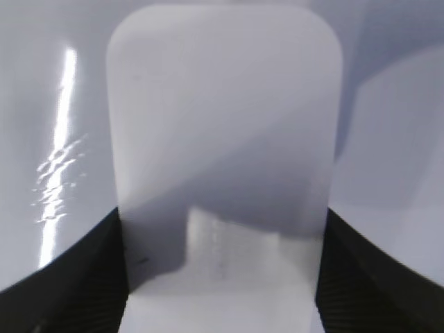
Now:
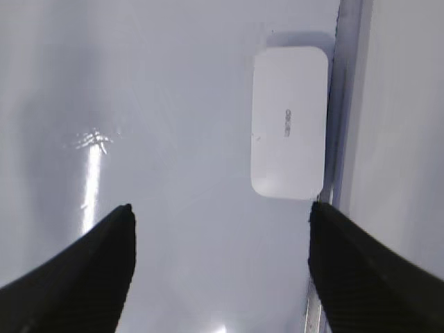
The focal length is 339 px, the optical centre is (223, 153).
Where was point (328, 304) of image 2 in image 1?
on the gripper
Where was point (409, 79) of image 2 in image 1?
out of view
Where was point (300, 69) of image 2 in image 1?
out of view
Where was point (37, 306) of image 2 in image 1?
on the gripper
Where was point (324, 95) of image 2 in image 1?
out of view
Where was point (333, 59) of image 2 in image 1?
out of view
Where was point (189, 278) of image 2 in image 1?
out of view
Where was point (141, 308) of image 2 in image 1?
out of view
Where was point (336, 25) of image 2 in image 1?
out of view
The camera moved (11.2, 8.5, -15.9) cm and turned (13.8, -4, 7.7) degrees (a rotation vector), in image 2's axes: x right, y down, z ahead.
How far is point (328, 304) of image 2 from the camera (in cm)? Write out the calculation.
In image 1: it moves with the camera, so can't triangulate
Depth by eye: about 10.3 cm
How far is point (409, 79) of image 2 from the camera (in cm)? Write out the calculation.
In image 1: out of view, so can't triangulate
Depth by eye: about 29.7 cm
